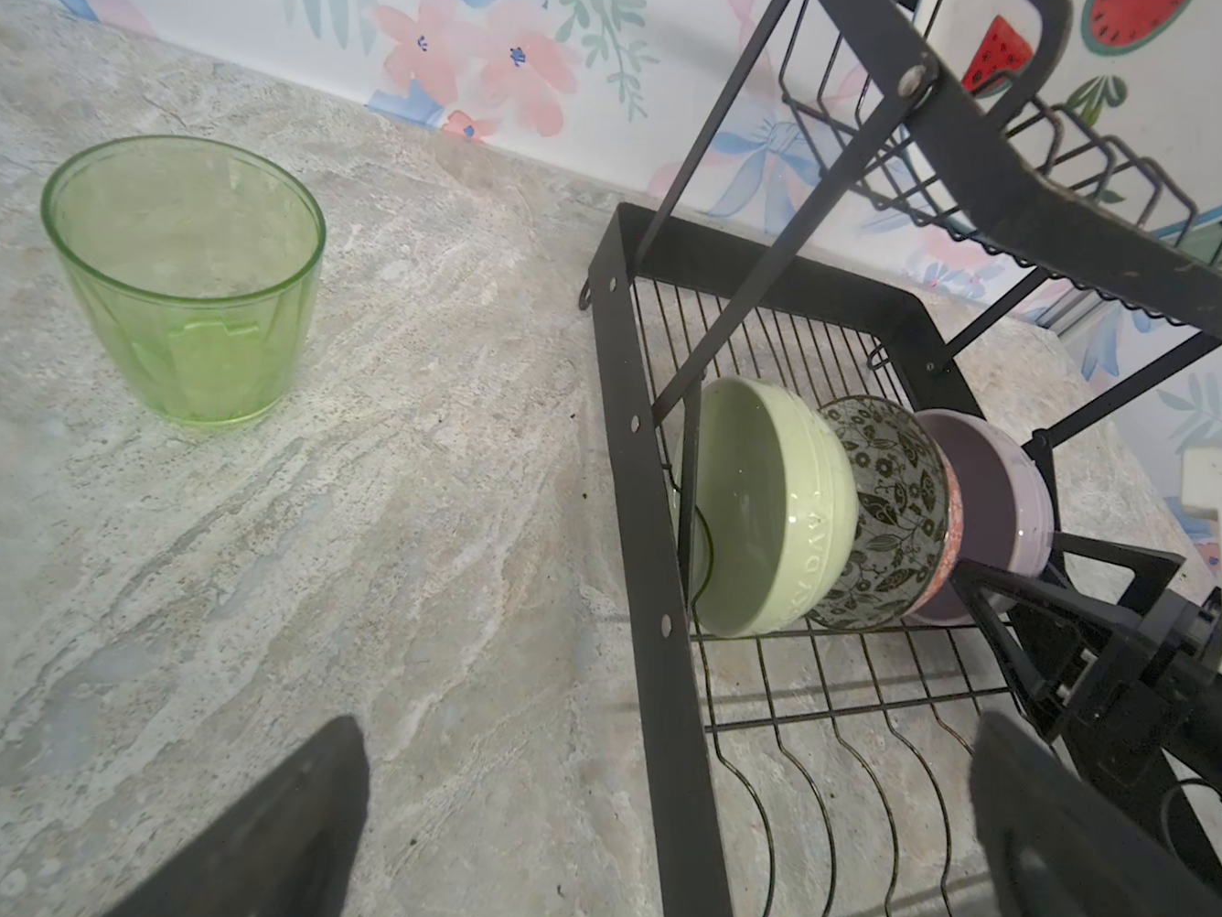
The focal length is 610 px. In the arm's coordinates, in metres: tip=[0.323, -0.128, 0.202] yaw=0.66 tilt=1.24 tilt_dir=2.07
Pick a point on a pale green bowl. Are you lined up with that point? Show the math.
Pale green bowl: pixel (777, 503)
Spot straight below the gripper: (440, 892)
Offset right in the image ≈ 0.092 m
Offset up in the image ≈ 0.113 m
Image right, in the arm's axes = (cos(yaw), sin(yaw)) = (cos(0.66), sin(0.66)) = (0.790, 0.613)
Image up, in the arm's axes = (-sin(yaw), cos(yaw)) = (-0.613, 0.790)
Move = offset right * image right + offset up * image up = 0.092 * (0.790, 0.613) + 0.113 * (-0.613, 0.790) = (0.003, 0.146) m
Goal = tip + move = (0.323, -0.128) + (0.003, 0.146) = (0.326, 0.018) m
Length of the move = sqrt(0.003^2 + 0.146^2) = 0.146 m
Lined up (within 0.02 m)? 0.146 >= 0.02, so no
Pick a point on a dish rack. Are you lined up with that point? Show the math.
Dish rack: pixel (808, 732)
Spot straight below the gripper: (440, 892)
Offset right in the image ≈ 0.172 m
Offset up in the image ≈ 0.067 m
Image right, in the arm's axes = (cos(yaw), sin(yaw)) = (cos(0.66), sin(0.66)) = (0.790, 0.613)
Image up, in the arm's axes = (-sin(yaw), cos(yaw)) = (-0.613, 0.790)
Move = offset right * image right + offset up * image up = 0.172 * (0.790, 0.613) + 0.067 * (-0.613, 0.790) = (0.095, 0.158) m
Goal = tip + move = (0.323, -0.128) + (0.095, 0.158) = (0.418, 0.030) m
Length of the move = sqrt(0.095^2 + 0.158^2) = 0.184 m
Lined up (within 0.02 m)? 0.184 >= 0.02, so no
